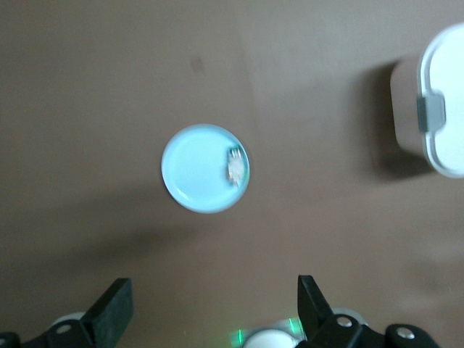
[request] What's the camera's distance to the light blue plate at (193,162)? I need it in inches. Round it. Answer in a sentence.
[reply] From the viewpoint of this photo, the light blue plate at (193,162) is 24in away.
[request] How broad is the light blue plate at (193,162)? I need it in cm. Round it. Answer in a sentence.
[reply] The breadth of the light blue plate at (193,162) is about 19cm.
